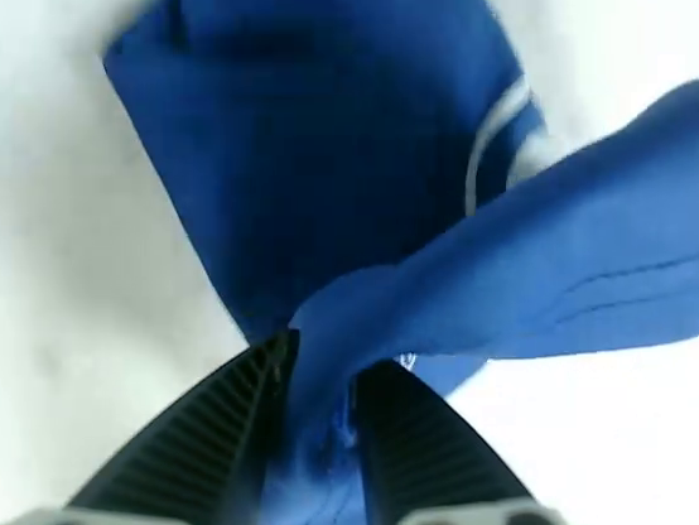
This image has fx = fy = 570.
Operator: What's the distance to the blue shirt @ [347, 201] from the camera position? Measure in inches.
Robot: 7.8 inches
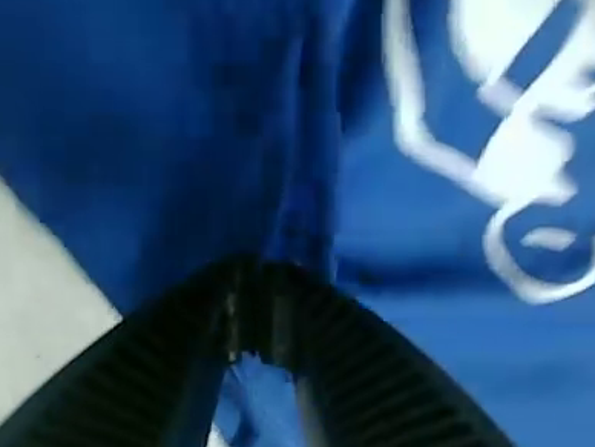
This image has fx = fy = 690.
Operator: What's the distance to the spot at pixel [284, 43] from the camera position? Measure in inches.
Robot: 5.7 inches
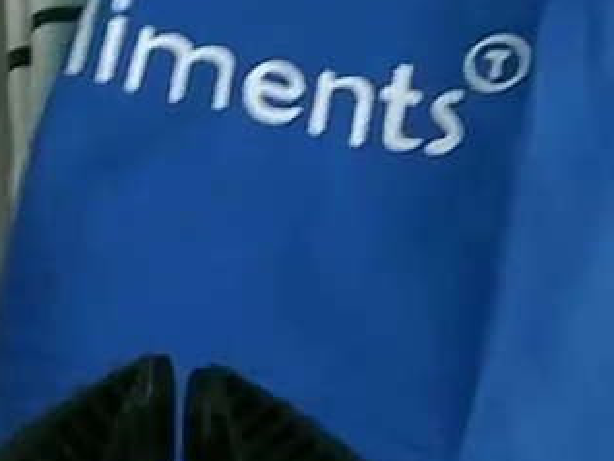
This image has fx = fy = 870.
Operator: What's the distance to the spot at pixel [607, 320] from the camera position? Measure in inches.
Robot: 8.2 inches
